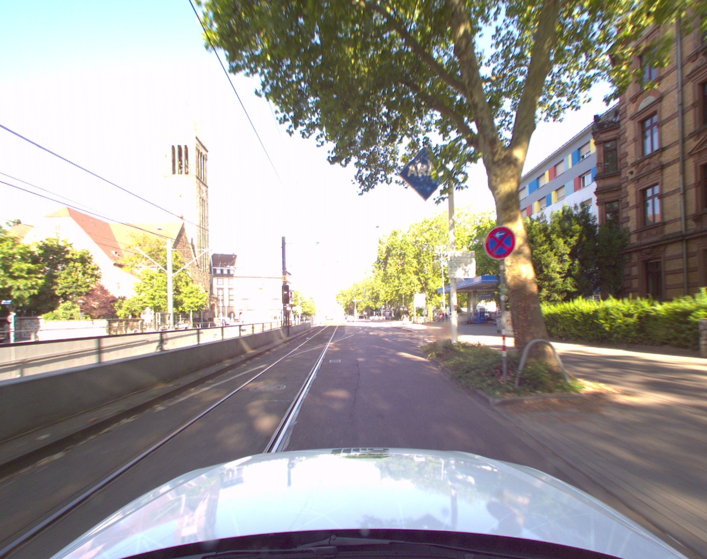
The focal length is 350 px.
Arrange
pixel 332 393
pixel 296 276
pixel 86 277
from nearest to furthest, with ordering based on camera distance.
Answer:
pixel 332 393 < pixel 296 276 < pixel 86 277

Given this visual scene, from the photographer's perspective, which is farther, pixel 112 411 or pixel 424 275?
pixel 424 275

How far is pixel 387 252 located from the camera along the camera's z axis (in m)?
67.3

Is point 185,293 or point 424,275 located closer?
point 185,293

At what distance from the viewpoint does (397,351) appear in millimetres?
15446

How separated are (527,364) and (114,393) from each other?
7482mm

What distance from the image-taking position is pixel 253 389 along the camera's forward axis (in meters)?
7.60

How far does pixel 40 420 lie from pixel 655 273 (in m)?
24.2

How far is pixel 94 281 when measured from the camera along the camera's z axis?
46858mm

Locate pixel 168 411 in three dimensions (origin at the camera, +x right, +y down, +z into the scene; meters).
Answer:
(-3.13, 2.19, 5.80)

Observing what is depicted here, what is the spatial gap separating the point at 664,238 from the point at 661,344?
892cm

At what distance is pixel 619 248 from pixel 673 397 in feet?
43.0

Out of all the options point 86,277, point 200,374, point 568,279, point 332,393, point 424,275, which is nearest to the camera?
point 332,393

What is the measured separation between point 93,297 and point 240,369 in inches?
1678

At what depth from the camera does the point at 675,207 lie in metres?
16.8

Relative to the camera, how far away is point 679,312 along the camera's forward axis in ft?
33.5

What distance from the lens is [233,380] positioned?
880cm

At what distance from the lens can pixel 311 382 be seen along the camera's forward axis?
8.20m

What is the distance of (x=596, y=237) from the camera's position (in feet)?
58.3

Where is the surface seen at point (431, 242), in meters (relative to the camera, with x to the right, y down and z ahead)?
(13.38, -6.21, 62.33)

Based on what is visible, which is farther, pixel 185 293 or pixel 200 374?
pixel 185 293

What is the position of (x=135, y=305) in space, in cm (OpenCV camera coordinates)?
(-2808, 340, 4559)

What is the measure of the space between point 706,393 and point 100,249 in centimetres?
7136
